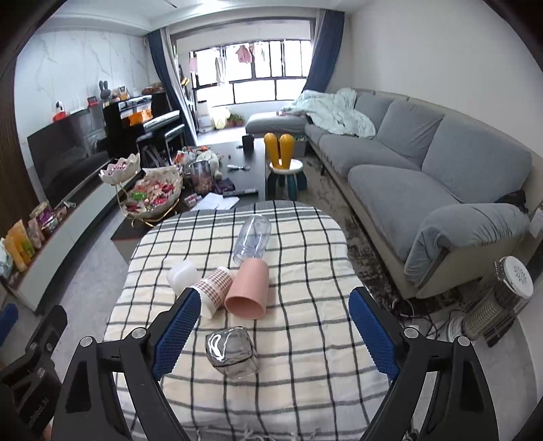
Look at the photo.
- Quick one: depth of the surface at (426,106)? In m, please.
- 1.10m.
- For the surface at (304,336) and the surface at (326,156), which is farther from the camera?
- The surface at (326,156).
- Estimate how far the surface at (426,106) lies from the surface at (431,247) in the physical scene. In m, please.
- 1.43m.
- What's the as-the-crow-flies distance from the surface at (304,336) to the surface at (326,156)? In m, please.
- 1.43m.
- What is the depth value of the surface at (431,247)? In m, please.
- 0.49m.
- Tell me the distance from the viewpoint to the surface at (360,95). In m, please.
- 2.04m.
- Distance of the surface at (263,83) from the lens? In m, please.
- 3.69m.
